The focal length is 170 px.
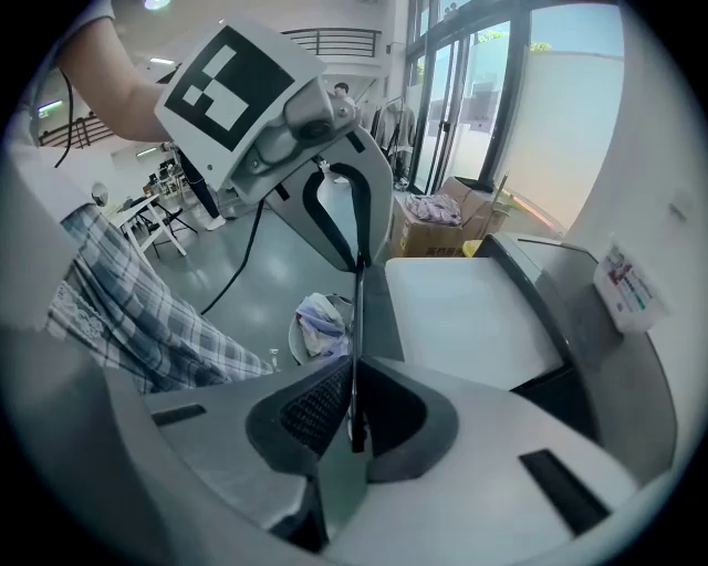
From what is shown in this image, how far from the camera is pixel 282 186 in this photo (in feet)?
0.360

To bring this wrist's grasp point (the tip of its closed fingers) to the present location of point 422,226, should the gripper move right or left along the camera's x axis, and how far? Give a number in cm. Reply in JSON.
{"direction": "right", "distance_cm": 40.4}

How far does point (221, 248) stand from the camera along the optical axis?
154.3cm

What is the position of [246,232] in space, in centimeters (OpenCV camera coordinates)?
(-132.5, -53.7, 173.0)

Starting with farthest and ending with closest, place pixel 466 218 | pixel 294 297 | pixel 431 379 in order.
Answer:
pixel 294 297 → pixel 466 218 → pixel 431 379

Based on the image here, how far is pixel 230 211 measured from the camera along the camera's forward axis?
1984mm

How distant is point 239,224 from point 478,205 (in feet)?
8.175

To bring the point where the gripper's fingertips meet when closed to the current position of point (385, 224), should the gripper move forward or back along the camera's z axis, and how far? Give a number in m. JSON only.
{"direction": "forward", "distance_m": 0.027}

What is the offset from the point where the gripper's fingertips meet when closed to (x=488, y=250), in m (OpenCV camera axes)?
(0.207, -0.095, 0.110)

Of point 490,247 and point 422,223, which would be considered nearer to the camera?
point 490,247

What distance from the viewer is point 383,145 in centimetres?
233.6

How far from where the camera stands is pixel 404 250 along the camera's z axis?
1.123 m

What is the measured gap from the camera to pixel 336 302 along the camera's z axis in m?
0.838

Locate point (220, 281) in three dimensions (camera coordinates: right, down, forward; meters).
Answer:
(-1.247, 0.031, 1.268)

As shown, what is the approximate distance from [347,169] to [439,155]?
2.480 m

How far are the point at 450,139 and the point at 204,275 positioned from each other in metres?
3.080

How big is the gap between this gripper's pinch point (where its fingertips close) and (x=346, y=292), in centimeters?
111.1

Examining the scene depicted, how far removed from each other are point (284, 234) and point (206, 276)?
2.952ft

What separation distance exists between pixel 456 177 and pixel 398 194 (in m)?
1.619

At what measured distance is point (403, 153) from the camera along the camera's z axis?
7.736 feet

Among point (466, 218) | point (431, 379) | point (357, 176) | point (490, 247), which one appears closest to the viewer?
point (431, 379)

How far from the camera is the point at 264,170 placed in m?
0.095

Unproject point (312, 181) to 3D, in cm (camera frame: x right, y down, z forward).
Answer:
(-3.4, -7.3, 11.4)

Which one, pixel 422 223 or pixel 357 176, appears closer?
pixel 357 176

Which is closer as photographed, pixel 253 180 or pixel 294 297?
pixel 253 180

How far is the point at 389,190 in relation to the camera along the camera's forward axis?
117mm

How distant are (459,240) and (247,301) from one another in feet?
5.251
